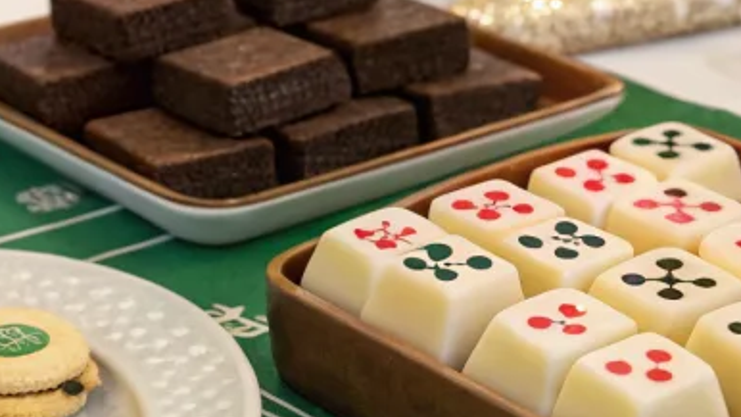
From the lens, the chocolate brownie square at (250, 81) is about 1059 millimetres away.
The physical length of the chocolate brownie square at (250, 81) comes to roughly 73 millimetres.
